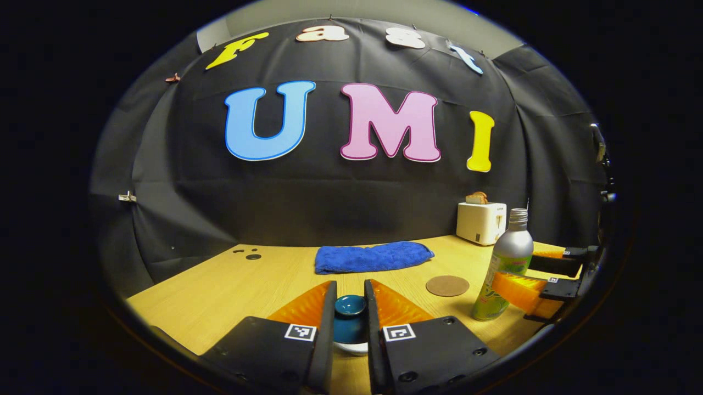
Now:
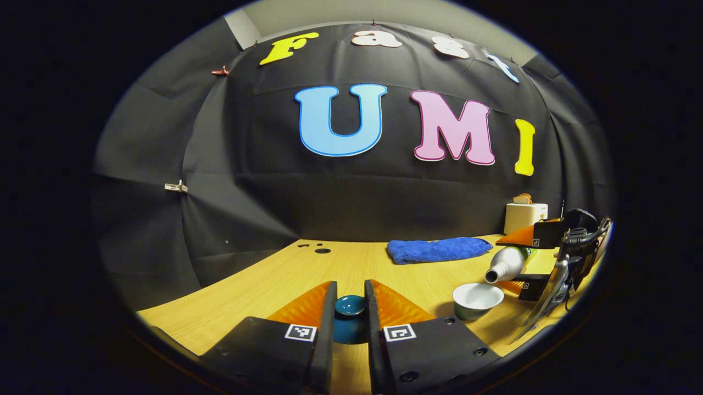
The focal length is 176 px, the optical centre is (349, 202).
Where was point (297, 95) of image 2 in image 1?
[227, 99]
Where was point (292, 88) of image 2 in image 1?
[225, 92]
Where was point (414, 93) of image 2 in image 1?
[346, 87]
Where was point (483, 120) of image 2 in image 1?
[427, 112]
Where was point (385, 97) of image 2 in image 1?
[312, 93]
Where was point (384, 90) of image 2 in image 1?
[313, 86]
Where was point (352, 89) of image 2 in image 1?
[279, 88]
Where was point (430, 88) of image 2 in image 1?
[367, 80]
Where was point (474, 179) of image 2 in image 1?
[416, 177]
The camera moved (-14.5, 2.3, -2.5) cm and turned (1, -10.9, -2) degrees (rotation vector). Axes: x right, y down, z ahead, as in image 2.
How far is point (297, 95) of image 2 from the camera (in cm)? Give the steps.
Same point in image 1: (227, 99)
Lens distortion: too large to triangulate
Depth ≈ 54.1 cm
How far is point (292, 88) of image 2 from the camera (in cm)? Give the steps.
Same point in image 1: (225, 92)
Lens distortion: too large to triangulate
Depth ≈ 54.0 cm
